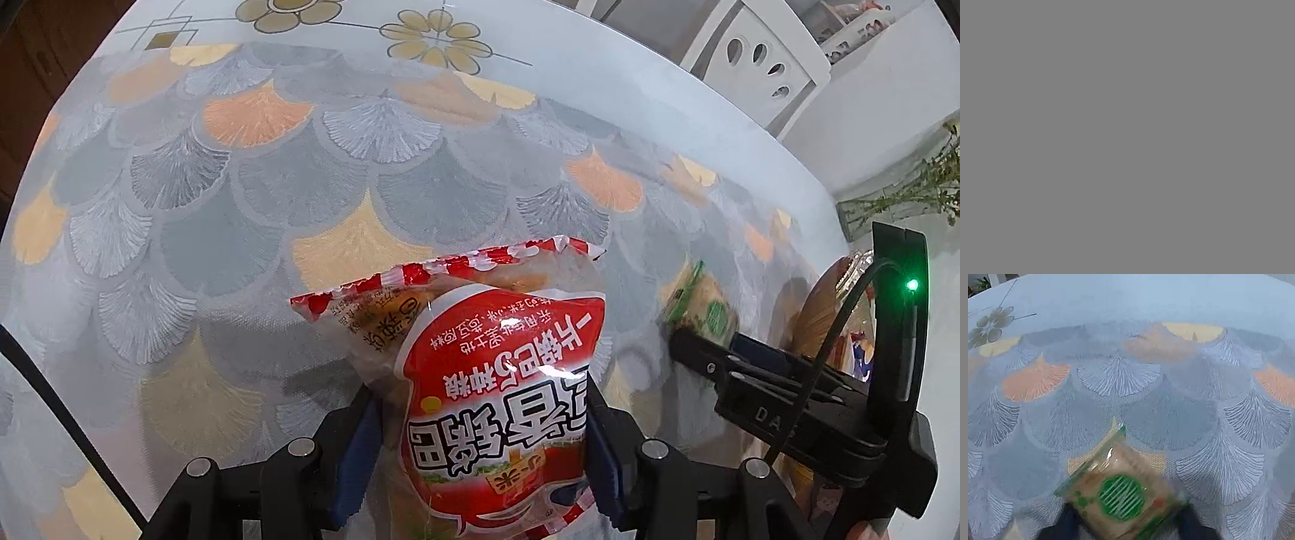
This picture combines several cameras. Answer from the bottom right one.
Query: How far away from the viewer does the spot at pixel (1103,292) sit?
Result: Roughly 20.8 cm.
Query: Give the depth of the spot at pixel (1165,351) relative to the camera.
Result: Somewhere near 15.9 cm.
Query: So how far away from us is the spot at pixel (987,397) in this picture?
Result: I'd say 14.9 cm.
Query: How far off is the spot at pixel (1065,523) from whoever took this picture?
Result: Estimated at 8.6 cm.
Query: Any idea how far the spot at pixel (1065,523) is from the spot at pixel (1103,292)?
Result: I'd say 21.6 cm.
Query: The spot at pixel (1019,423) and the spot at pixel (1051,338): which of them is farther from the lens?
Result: The spot at pixel (1051,338) is further.
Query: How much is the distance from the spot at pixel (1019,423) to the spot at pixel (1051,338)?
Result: Roughly 8.6 cm.
